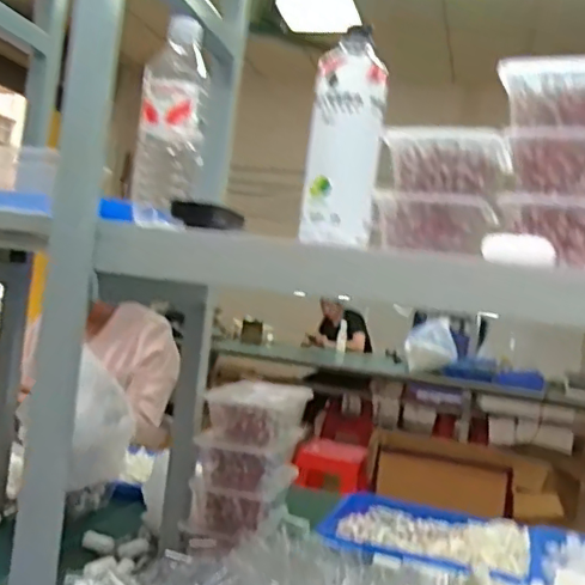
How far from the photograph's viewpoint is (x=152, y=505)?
1.010 metres

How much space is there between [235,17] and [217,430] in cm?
58.9

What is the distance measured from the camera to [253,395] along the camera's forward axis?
1010mm

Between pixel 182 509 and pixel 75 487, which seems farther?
pixel 75 487

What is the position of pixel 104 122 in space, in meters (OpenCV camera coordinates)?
(-0.189, -0.171, 0.679)

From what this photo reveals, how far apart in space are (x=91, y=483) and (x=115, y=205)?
0.575 metres

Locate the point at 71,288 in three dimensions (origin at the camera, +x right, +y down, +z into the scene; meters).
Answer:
(-0.211, -0.003, 0.646)

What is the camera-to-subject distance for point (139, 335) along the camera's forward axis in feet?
5.499

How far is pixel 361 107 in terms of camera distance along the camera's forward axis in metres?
0.624

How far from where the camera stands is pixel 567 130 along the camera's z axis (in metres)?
0.630

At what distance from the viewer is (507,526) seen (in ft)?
3.799

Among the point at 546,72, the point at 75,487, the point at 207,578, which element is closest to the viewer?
the point at 546,72

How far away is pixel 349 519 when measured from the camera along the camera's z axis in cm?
114.1

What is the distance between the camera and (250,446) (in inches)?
36.84

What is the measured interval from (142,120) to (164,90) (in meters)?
0.039

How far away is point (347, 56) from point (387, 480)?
7.654ft

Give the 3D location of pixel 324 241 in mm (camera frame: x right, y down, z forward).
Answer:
(30, -48, 635)

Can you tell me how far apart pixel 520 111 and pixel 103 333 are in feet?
4.229

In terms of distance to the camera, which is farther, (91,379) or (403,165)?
(91,379)

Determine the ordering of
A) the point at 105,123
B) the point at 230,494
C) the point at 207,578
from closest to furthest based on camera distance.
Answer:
the point at 105,123, the point at 207,578, the point at 230,494

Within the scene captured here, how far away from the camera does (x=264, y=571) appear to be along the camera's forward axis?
0.778 metres

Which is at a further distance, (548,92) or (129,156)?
(129,156)

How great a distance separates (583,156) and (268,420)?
0.521m
